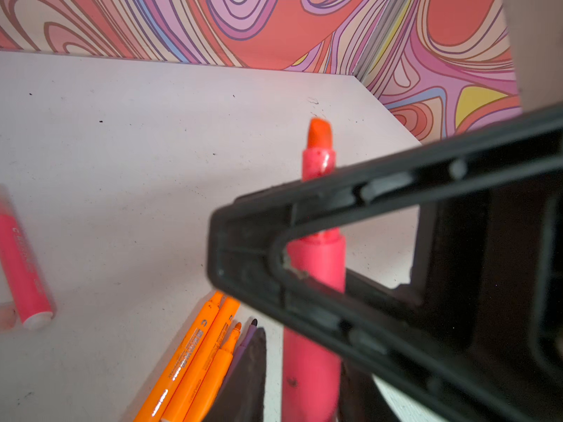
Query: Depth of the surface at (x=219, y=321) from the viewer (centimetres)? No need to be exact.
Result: about 22cm
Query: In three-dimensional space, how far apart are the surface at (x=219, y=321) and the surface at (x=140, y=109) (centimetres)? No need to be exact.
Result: about 30cm
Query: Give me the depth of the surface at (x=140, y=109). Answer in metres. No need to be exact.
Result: about 0.36m
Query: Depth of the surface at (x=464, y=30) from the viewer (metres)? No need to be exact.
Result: about 0.53m
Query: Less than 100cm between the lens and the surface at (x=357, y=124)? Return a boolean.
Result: true
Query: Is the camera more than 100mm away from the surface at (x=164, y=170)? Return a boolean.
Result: true
